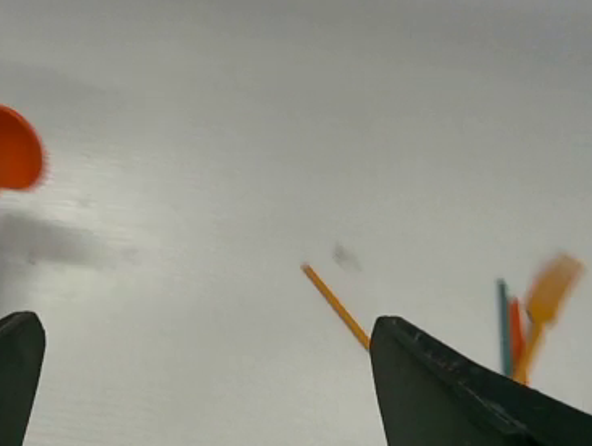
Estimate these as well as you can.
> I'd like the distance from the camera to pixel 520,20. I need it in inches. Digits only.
19
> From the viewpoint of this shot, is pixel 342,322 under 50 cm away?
yes
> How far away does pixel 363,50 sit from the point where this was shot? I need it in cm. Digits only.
44
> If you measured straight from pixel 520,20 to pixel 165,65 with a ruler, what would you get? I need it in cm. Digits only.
26
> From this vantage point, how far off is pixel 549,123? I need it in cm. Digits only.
46
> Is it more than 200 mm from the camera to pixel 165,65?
yes
